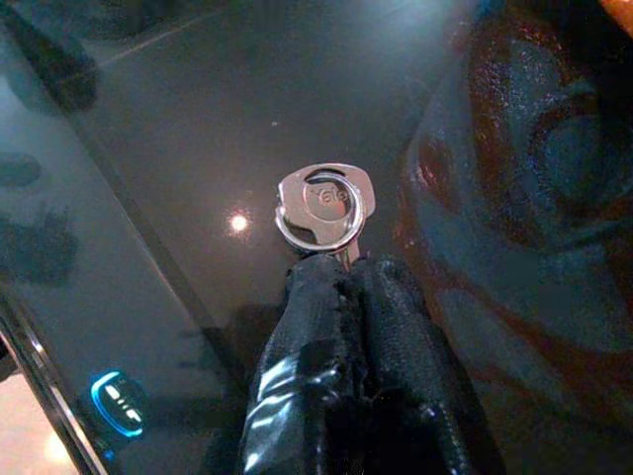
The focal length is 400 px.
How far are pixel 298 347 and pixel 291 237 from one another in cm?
5.2

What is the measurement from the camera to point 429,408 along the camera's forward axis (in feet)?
0.185

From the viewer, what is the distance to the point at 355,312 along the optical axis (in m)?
0.075

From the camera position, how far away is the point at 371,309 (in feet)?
0.246

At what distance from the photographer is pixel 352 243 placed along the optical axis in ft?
0.375

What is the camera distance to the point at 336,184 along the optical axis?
122 millimetres

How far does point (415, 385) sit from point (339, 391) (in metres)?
0.012

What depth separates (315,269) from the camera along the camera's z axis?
0.086 metres

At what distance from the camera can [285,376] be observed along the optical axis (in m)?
0.060

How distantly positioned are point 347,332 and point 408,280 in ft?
0.072

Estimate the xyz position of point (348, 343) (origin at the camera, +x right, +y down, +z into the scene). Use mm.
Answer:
(5, 18, 65)

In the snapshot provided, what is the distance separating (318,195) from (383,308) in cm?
5.4

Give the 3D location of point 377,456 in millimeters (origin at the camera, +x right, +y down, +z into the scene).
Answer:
(9, 34, 61)

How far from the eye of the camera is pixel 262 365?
0.065m

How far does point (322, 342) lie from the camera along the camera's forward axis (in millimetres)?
63

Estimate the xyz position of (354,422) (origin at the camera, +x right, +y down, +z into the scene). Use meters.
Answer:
(0.006, 0.028, 0.059)
